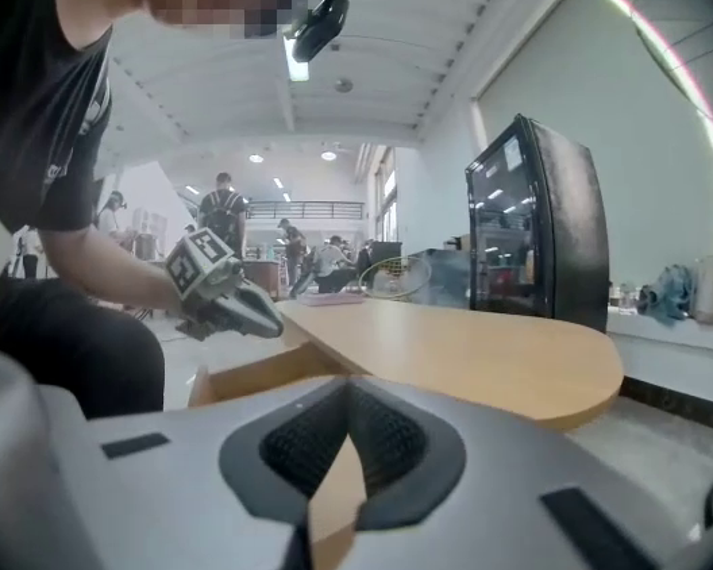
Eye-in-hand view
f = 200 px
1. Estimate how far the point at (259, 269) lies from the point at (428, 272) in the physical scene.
approx. 1845 mm
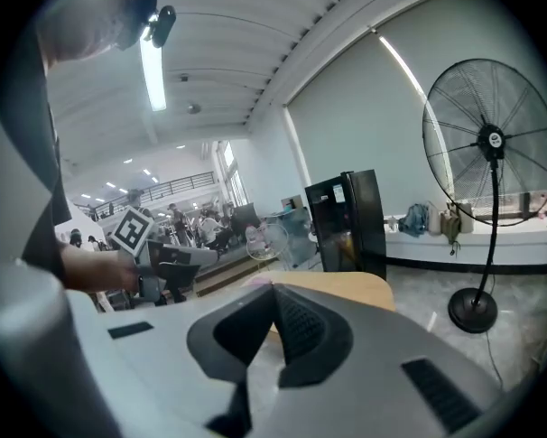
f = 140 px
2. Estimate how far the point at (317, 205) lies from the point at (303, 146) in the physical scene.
approx. 1526 mm
